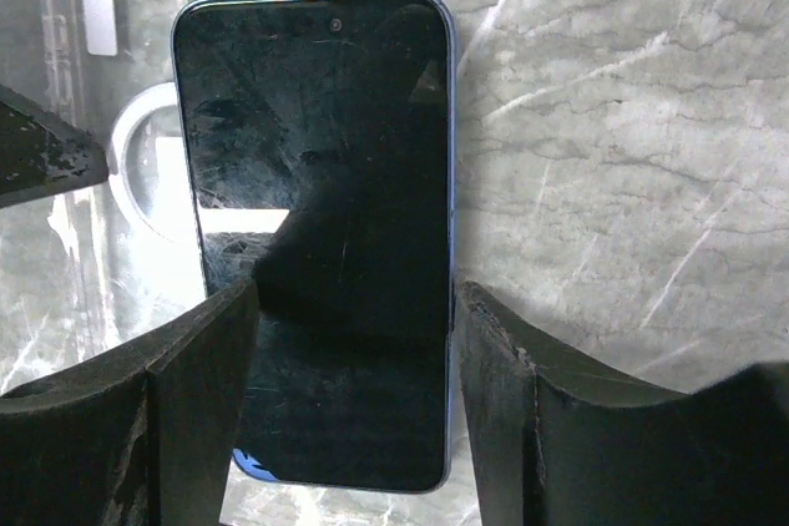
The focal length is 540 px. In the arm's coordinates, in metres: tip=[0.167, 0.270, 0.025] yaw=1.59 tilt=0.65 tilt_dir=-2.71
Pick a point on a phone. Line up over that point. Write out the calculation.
Phone: at (314, 70)
Spot straight below the gripper: (362, 285)
Error right in the picture ≈ -0.012 m
Error up in the picture ≈ 0.059 m
Picture right, in the arm's axes = (cos(yaw), sin(yaw)) = (cos(1.59), sin(1.59)) = (-0.019, 1.000)
Picture up, in the arm's axes = (-sin(yaw), cos(yaw)) = (-1.000, -0.019)
Move = error right * picture right + error up * picture up = -0.012 * (-0.019, 1.000) + 0.059 * (-1.000, -0.019) = (-0.059, -0.013) m
Target = tip + move = (0.167, 0.270) + (-0.059, -0.013) = (0.108, 0.257) m
Distance to move = sqrt((-0.059)^2 + (-0.013)^2) = 0.060 m
Already lined up (within 0.02 m)? 0.060 >= 0.02, so no
